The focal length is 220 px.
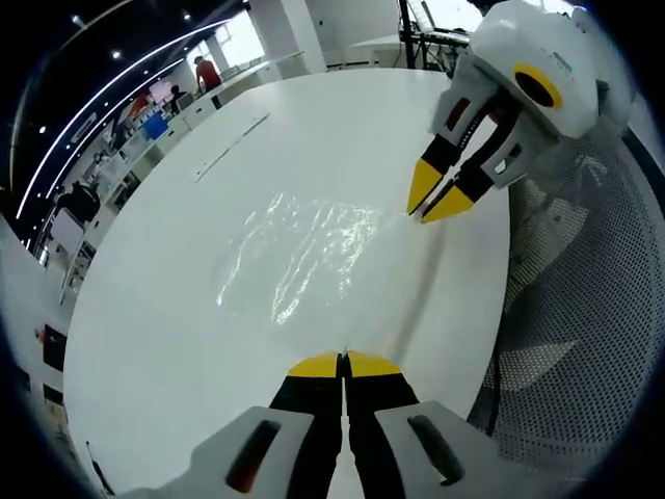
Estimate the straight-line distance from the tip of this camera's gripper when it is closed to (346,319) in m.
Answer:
0.069

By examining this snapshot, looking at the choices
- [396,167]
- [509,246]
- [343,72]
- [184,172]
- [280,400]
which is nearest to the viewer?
[280,400]

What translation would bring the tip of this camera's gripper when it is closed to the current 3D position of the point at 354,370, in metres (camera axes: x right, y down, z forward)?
(0.010, 0.002, -0.038)

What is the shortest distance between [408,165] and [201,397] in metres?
0.394

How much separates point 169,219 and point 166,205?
8.4 cm

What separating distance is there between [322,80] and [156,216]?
700mm

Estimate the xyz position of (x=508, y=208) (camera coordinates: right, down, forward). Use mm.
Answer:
(208, -52, 206)

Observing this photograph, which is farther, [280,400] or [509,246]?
[509,246]

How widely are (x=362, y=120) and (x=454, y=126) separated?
12.33 inches

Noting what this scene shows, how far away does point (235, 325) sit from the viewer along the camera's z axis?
0.212 metres

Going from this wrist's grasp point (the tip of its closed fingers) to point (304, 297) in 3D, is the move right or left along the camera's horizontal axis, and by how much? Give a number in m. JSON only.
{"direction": "left", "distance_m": 0.030}

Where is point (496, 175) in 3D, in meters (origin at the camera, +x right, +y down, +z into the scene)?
(0.110, -0.053, 0.118)

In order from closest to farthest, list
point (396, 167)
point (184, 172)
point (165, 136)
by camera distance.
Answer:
point (396, 167), point (184, 172), point (165, 136)

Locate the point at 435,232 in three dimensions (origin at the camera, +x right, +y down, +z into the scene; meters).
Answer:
(0.103, -0.020, 0.215)

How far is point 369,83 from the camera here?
0.507 meters

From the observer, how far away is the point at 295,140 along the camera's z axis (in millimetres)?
385

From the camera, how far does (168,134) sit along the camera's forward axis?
1.410 meters

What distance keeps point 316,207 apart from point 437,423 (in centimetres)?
25.8

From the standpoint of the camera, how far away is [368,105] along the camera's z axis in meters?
0.412

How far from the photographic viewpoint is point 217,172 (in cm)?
40.7

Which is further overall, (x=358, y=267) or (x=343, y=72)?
(x=343, y=72)

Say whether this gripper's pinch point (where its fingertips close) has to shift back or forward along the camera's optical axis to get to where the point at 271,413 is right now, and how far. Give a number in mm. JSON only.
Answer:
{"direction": "back", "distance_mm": 71}

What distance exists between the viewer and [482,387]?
0.130 metres

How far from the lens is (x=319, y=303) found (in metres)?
0.206

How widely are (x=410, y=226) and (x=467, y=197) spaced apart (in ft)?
0.297

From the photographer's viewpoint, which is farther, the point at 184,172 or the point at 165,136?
the point at 165,136

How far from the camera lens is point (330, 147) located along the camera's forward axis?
1.119ft
